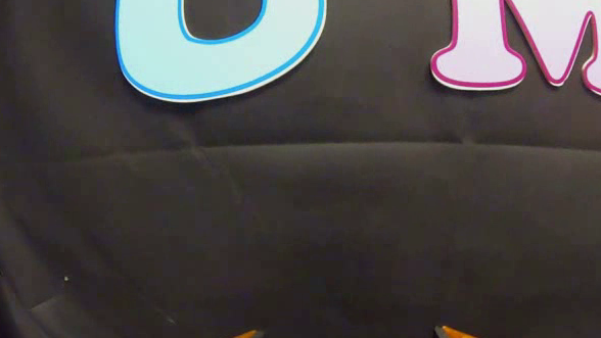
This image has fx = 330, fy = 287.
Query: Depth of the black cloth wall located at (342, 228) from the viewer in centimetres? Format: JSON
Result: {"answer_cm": 40.0}
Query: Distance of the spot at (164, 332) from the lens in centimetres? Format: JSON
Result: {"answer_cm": 53.6}
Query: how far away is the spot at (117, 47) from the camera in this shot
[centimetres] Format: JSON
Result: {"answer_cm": 37.6}
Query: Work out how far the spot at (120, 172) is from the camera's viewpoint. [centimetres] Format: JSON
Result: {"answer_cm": 43.2}
